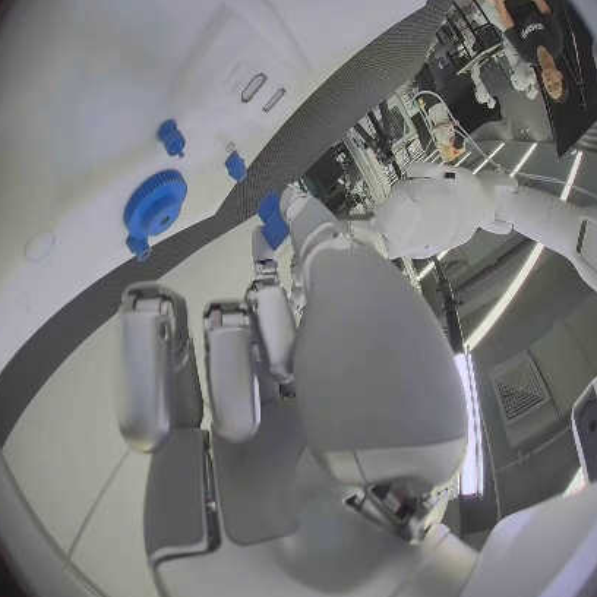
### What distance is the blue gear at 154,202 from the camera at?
The camera is 13.2 cm from the blue gear at 154,202.

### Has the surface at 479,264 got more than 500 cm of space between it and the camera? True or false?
false

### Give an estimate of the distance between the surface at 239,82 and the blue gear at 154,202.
About 10.2 cm.

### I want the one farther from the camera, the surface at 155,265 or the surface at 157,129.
It's the surface at 155,265.

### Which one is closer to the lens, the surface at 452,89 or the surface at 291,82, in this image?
That's the surface at 291,82.

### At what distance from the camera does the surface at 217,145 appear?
Roughly 15.7 cm.

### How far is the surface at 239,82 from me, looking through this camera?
I'd estimate 10.1 cm.

